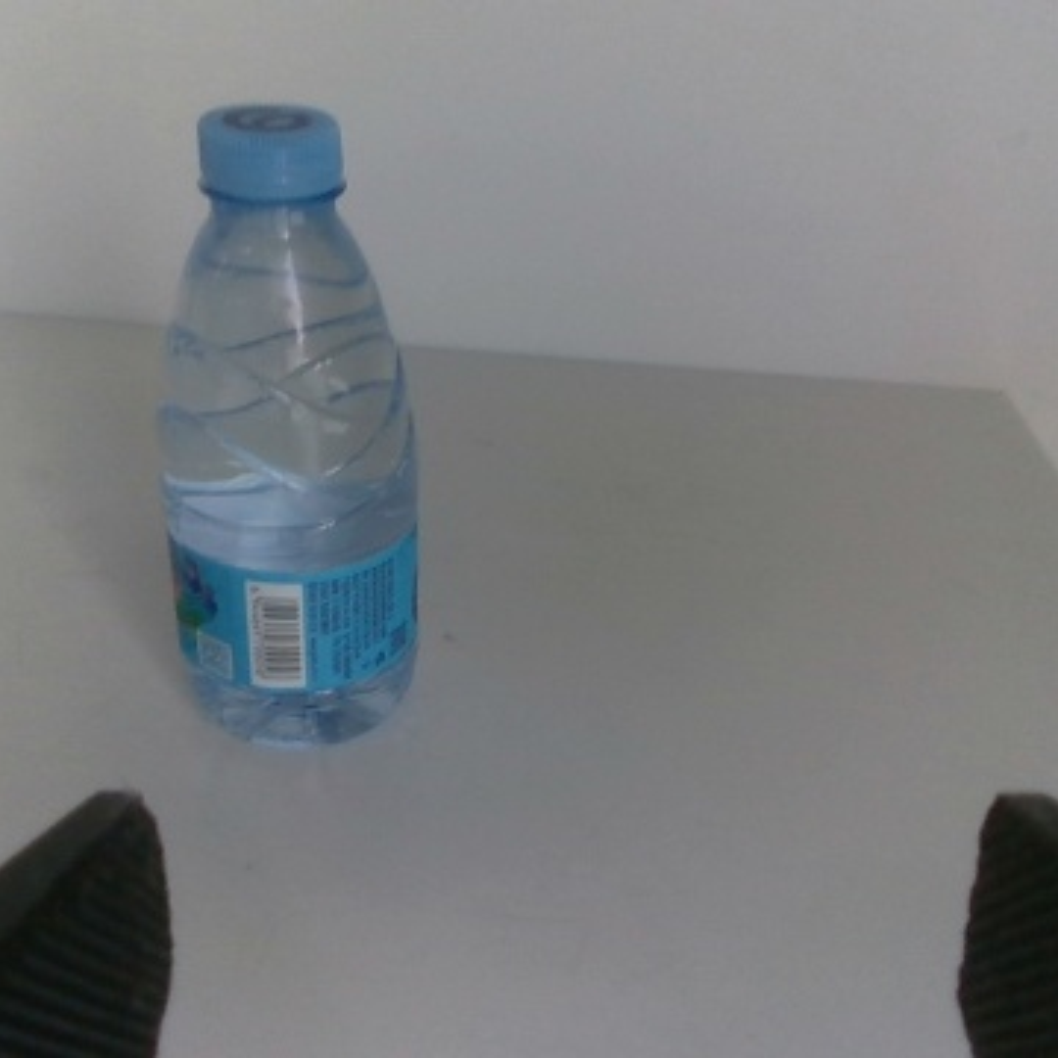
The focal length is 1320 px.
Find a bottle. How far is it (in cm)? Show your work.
Pixel: (286, 421)
Endpoints: (267, 108), (305, 744)
Apparent size = √((305 − 267)² + (744 − 108)²) = 637 px
Actual size ≈ 16.6 cm
Depth = focal length × actual size / apparent size = 1320 × 16.6 / 637 = 34.4 cm
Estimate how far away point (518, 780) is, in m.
0.364
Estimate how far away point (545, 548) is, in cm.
47.3
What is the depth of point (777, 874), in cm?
33.9
